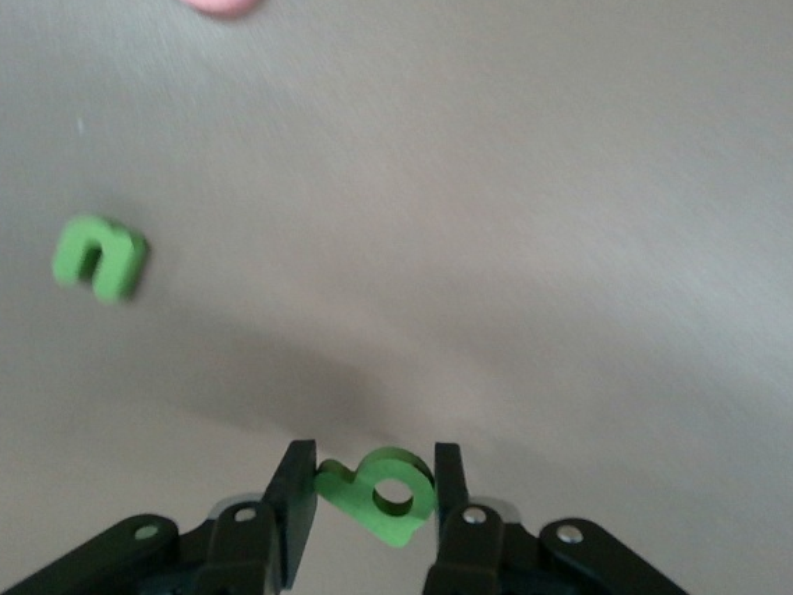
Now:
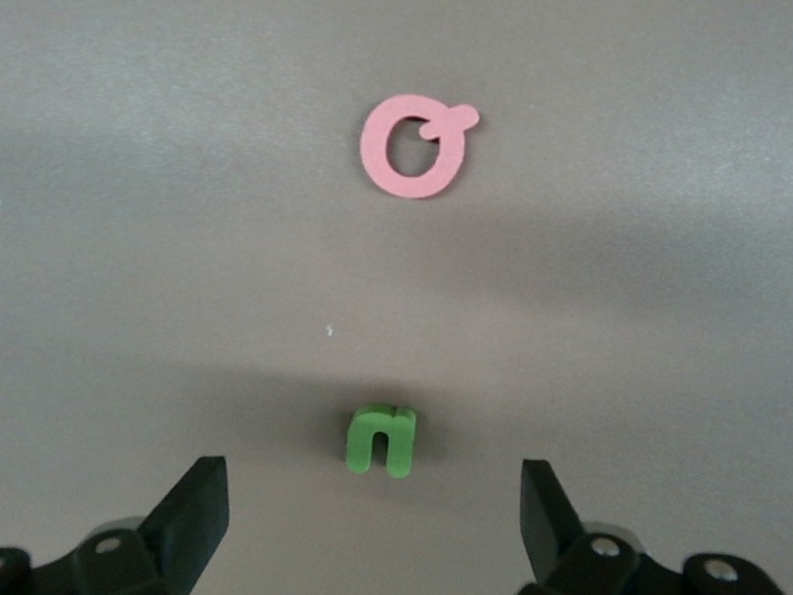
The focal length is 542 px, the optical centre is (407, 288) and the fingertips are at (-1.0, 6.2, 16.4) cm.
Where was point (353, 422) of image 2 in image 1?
[67, 223]
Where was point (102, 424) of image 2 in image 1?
out of view
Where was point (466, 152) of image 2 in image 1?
out of view
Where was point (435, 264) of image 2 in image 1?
[203, 86]
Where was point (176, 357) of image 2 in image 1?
out of view
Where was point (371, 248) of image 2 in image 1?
[142, 49]
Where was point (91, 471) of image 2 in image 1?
out of view
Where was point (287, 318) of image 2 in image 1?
[38, 97]
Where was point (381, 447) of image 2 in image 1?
[98, 266]
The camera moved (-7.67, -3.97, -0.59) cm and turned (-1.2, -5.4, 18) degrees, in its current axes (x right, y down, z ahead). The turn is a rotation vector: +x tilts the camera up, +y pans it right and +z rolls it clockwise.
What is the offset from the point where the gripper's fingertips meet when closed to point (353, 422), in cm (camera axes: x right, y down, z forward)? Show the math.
Match in image 1: (67, 223)
Lens distortion: small
Corrected for the turn = (67, 223) rotated by (1.2, 5.4, -18) degrees = (129, 310)
Parallax in x = 129 - 353 = -224 px
Pixels from centre = 129 - 407 = -278 px
Depth = (focal length · move right - pixels from centre · move ahead) / parallax = (542 · (-7.67) - (-278) · (-0.59)) / (-224) = (-4157.14 - 164.02) / (-224) = -4321.16 / (-224) = 19.3 cm
Right of the camera = (x - centre x) · depth / focal length = (353 - 407) · 19.3 / 542 = -1.9 cm
Down from the camera = (y - centre y) · depth / focal length = (422 - 288) · 19.3 / 542 = 4.8 cm
From the fingertips = (right, down, depth) - fingertips = (-1.9, 4.8, 19.3) - (-1.0, 6.2, 16.4) = (-0.9, -1.4, 2.9) cm
Would the fingertips close on that exact spot? no
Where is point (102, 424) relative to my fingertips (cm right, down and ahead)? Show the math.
Match in image 1: out of view, so can't triangulate
Estimated depth ≈ 20.5 cm
Right of the camera ≈ -11.7 cm
Down from the camera ≈ 5.2 cm
From the fingertips = (right, down, depth) - fingertips = (-11.7, 5.2, 20.5) - (-1.0, 6.2, 16.4) = (-10.7, -1.0, 4.1) cm
Would the fingertips close on that exact spot? no
